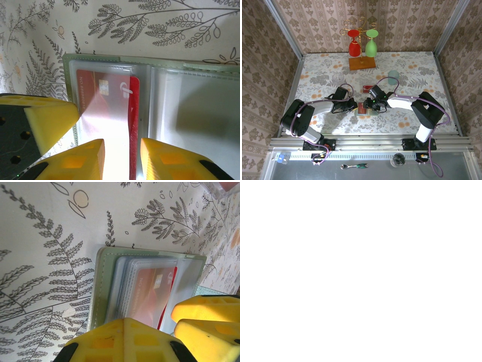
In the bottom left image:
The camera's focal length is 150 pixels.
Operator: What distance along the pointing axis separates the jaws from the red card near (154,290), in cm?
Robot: About 2.2 cm
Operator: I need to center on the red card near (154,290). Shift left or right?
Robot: Right
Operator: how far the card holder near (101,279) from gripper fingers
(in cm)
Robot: About 3.6 cm
